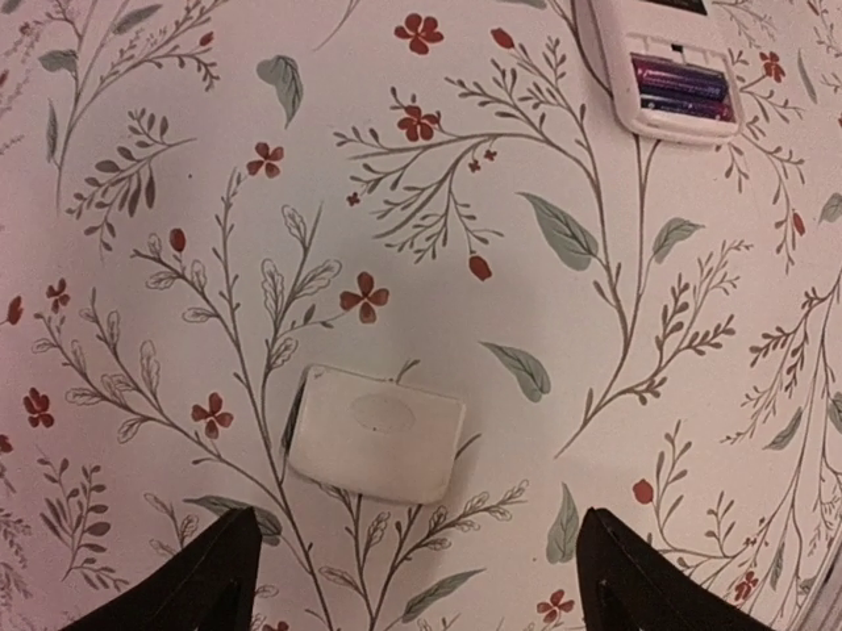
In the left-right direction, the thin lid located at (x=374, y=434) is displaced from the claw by 13 mm to the left.
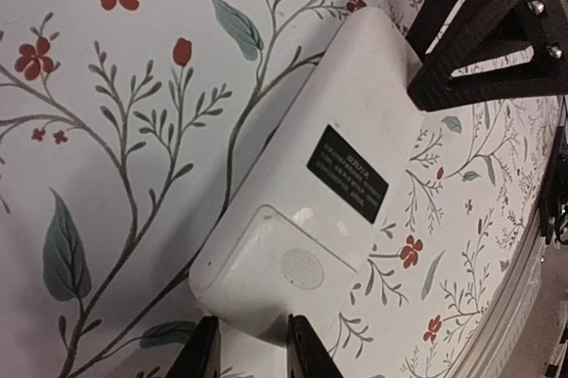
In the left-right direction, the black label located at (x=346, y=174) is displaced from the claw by 30 mm to the right.
